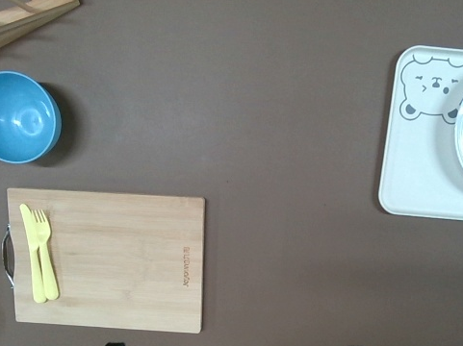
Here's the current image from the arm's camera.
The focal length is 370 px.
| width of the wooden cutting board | 33cm |
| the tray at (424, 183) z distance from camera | 62cm |
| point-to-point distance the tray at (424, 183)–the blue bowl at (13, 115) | 67cm |
